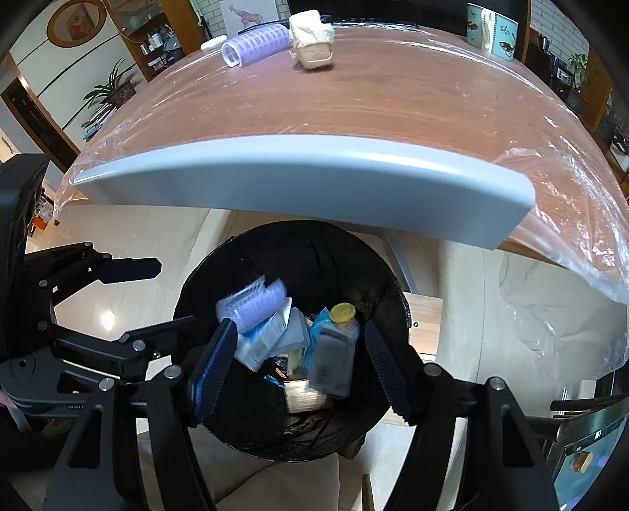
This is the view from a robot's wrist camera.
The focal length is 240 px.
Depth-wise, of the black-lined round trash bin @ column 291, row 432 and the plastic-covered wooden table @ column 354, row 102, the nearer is the plastic-covered wooden table.
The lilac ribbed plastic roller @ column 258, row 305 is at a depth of 28 centimetres.
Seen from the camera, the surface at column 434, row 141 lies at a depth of 9 centimetres.
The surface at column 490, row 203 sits 6 centimetres from the camera.
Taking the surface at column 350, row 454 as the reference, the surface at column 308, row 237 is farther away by 9 centimetres.
